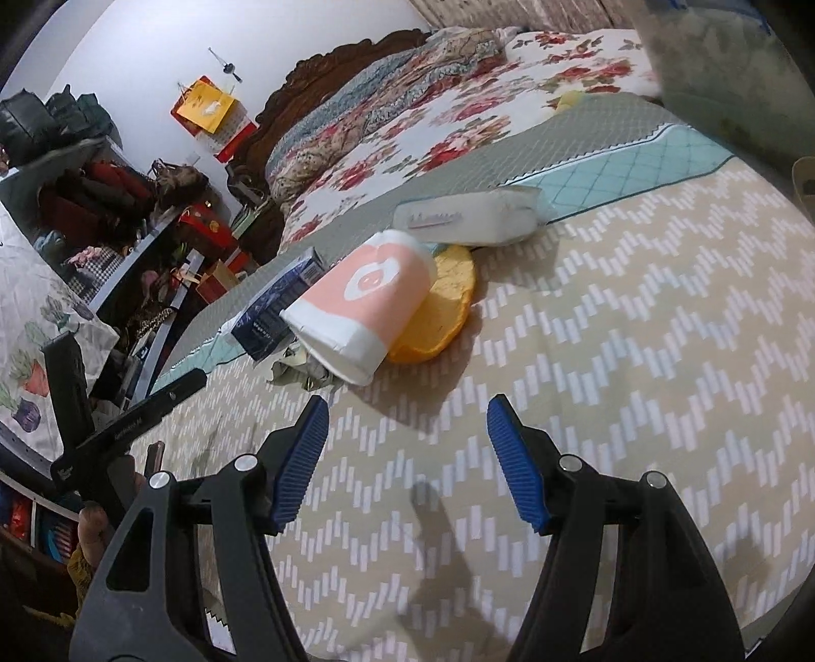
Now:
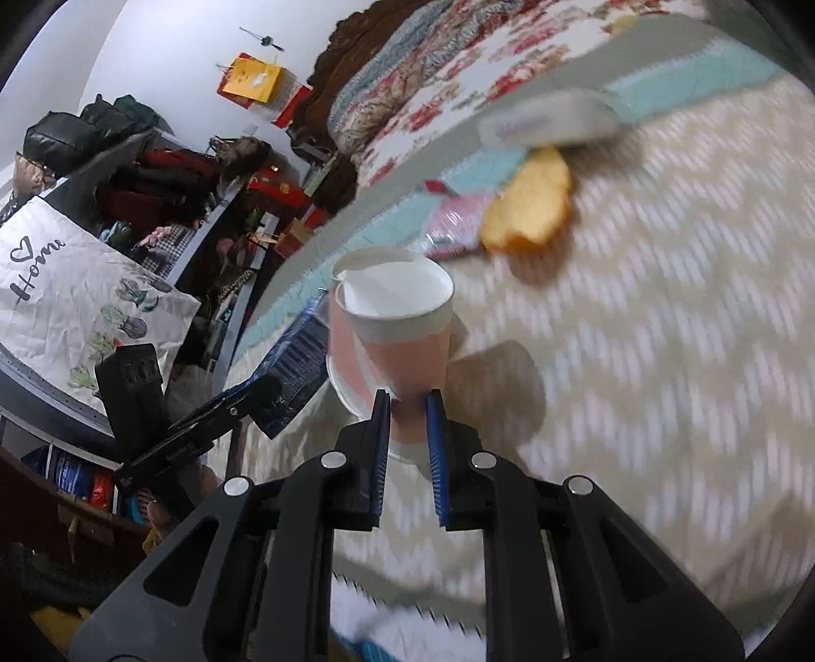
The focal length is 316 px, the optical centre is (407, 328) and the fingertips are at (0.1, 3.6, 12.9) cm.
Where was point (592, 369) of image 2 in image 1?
[475, 481]
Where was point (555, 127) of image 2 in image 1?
[465, 228]
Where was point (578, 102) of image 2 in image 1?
[492, 205]
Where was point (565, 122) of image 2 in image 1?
[475, 225]
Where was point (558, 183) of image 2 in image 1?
[462, 285]
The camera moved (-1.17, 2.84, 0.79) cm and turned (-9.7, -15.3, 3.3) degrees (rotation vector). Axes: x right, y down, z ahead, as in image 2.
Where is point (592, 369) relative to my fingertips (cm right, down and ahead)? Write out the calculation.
In image 1: (475, 481)
Lens distortion: too large to triangulate
Estimated depth ≈ 12.4 cm
Right of the camera ≈ 8.4 cm
Down from the camera ≈ 1.9 cm
Offset = (right, down, depth) − fingertips = (8.4, 1.9, 12.4) − (0.1, 3.6, 12.9) = (8.3, -1.7, -0.5) cm
Between the fingers? no
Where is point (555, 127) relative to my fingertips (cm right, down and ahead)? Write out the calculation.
In image 1: (465, 228)
Lens distortion: too large to triangulate
Estimated depth ≈ 14.8 cm
Right of the camera ≈ 9.1 cm
Down from the camera ≈ -12.3 cm
Offset = (right, down, depth) − fingertips = (9.1, -12.3, 14.8) − (0.1, 3.6, 12.9) = (9.0, -15.9, 1.9) cm
Between the fingers? no
